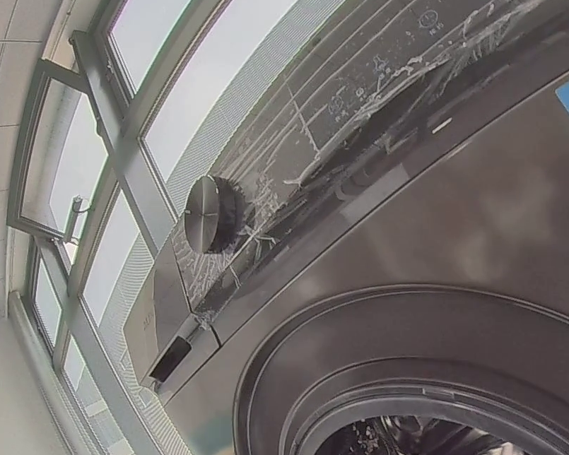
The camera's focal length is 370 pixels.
What distance is the spot at pixel (x=343, y=391) from the camera at?
Answer: 25.0 cm or so.
Which one is farther, camera-wise: the spot at pixel (x=193, y=136) or the spot at pixel (x=454, y=31)?
Answer: The spot at pixel (x=193, y=136) is further away.
What's the camera depth reading for the spot at pixel (x=214, y=131)?
Answer: The spot at pixel (x=214, y=131) sits about 156.3 cm away.
Estimate the camera's range to the spot at pixel (x=331, y=302).
Answer: Estimated at 23.9 cm.
How far are the spot at pixel (x=193, y=136) and the spot at pixel (x=214, y=131) from each other?
Answer: I get 14.1 cm.
